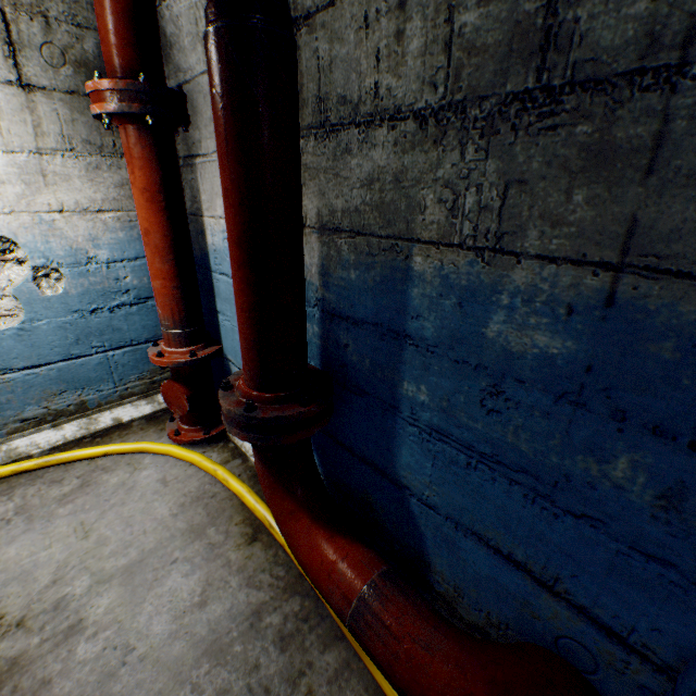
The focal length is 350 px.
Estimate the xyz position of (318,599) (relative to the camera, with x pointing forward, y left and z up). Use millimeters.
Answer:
(1622, 139, -1173)

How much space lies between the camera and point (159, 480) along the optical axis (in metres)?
2.28

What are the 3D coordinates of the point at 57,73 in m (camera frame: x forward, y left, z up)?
(2.02, 1.69, 1.59)

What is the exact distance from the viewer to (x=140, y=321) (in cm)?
275

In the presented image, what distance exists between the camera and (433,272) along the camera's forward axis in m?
1.07

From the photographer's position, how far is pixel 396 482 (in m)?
1.48

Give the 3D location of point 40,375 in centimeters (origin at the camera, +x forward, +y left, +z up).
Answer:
(242, 214, -19)

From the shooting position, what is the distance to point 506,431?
1.04 m

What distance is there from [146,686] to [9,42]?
3144mm

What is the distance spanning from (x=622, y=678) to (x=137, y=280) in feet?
10.6

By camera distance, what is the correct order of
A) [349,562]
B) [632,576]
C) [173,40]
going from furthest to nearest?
[173,40] → [349,562] → [632,576]

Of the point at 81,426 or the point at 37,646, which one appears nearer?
the point at 37,646

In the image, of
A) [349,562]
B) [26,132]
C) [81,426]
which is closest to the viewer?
[349,562]

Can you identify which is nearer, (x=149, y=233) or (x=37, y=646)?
(x=37, y=646)

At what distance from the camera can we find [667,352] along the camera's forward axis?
2.36 feet

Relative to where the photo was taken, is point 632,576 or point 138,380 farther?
point 138,380

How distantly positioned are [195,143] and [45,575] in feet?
7.85

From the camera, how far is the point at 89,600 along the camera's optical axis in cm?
160

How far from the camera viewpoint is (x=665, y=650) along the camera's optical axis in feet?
2.86

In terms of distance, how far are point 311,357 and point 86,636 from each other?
1.52 metres

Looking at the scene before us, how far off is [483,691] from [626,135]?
148 centimetres

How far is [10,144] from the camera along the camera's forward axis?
200 centimetres

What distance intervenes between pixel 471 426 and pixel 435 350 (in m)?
0.27
